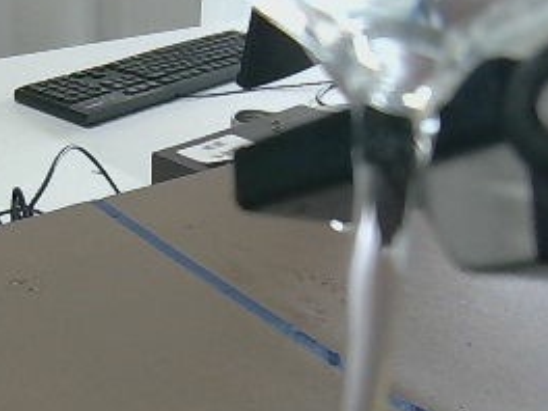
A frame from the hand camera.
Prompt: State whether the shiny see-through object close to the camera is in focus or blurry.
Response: It is blurry.

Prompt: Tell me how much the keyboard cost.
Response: Can't tell from the photo.

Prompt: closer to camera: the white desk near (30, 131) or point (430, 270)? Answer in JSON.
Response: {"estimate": "point (430, 270)"}

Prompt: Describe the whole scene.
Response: A brown work surface with a strip of blue tape across it fills the lower part of the view, with a white desk behind it holding a black keyboard and some cables. Dark gripper parts and a blurry, shiny clear object are close to the camera on the right.

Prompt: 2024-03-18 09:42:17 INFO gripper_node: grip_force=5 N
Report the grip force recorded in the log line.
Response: The recorded grip force is 5 N.

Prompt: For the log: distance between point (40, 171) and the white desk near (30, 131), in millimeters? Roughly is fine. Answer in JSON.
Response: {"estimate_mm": 126}

